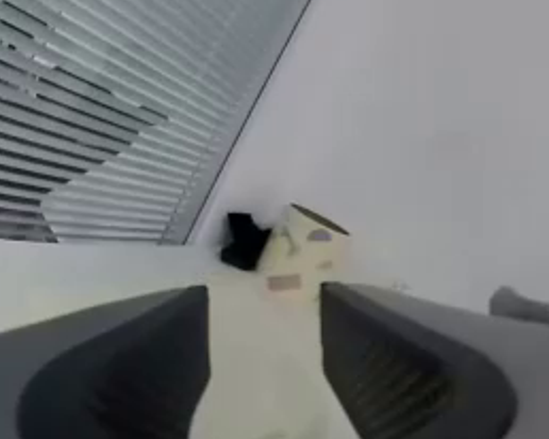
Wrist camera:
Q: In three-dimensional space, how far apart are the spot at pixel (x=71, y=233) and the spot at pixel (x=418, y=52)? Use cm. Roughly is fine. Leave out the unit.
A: 90
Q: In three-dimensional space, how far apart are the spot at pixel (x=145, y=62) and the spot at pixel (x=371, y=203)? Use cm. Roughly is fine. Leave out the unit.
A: 60
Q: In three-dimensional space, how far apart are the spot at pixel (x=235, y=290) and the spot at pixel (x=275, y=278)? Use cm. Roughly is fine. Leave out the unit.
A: 11
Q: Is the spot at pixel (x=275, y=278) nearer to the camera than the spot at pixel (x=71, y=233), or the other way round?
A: spot at pixel (x=71, y=233)
